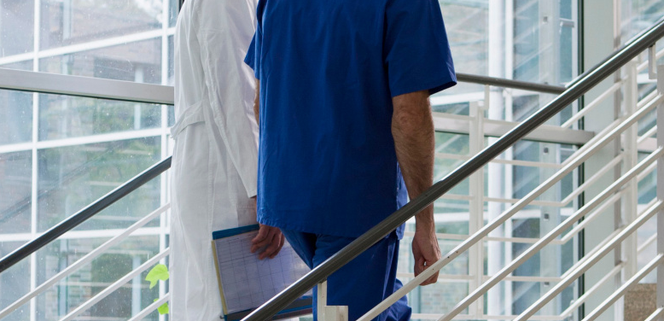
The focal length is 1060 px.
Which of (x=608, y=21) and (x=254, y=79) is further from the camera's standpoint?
(x=608, y=21)

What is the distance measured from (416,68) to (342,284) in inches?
16.6

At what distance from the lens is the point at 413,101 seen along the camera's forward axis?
1.91 m

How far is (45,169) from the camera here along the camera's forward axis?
3.97 metres

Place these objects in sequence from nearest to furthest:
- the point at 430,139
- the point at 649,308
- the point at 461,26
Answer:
the point at 430,139
the point at 649,308
the point at 461,26

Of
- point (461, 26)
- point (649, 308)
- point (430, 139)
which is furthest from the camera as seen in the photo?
point (461, 26)

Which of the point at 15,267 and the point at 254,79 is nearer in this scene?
the point at 254,79

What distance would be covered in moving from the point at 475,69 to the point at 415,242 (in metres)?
3.12

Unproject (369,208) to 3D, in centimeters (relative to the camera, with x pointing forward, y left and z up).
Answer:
(196, -7, -9)

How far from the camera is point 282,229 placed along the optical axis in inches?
79.6

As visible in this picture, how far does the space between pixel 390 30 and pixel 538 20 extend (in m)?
3.47

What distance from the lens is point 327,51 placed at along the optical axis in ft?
6.46

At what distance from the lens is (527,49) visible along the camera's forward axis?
520cm

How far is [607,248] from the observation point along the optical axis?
2.39 meters

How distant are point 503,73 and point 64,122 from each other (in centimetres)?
218

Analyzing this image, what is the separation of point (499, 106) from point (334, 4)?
3.20 m

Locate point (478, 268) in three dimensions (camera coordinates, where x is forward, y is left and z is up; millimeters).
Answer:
(3795, -523, -385)

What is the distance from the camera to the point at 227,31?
2239 millimetres

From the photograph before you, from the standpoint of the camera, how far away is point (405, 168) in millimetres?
1950

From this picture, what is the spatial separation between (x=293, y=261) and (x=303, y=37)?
1.66ft

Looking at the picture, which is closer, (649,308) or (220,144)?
(220,144)

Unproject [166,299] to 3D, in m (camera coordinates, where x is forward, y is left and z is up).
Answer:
(3.14, 0.49, -0.41)

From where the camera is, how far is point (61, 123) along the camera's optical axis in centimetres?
398
